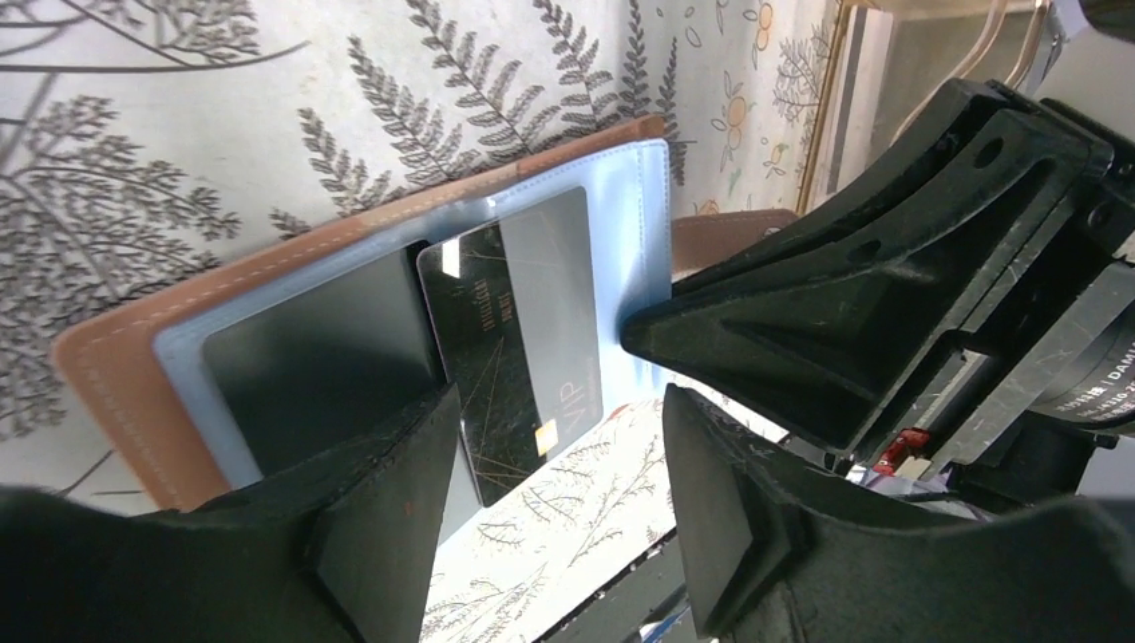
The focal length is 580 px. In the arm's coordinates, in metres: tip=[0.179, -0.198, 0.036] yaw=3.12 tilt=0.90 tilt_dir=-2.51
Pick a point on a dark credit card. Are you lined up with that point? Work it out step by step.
Dark credit card: pixel (515, 335)
Going straight down, the gripper lands at: (508, 373)
Gap right in the image ≈ 0.003 m
Gap up in the image ≈ 0.012 m
Image right, in the arm's axes = (cos(yaw), sin(yaw)) = (cos(3.12), sin(3.12)) = (-1.000, 0.022)
Image up, in the arm's axes = (-sin(yaw), cos(yaw)) = (-0.022, -1.000)
Move = gap right * image right + gap up * image up = 0.003 * (-1.000, 0.022) + 0.012 * (-0.022, -1.000) = (-0.003, -0.012) m
Goal = tip + move = (0.179, -0.198) + (-0.003, -0.012) = (0.176, -0.210) m
Distance to move = sqrt((-0.003)^2 + (-0.012)^2) = 0.012 m
Lined up (within 0.02 m)? 0.012 < 0.02, so yes
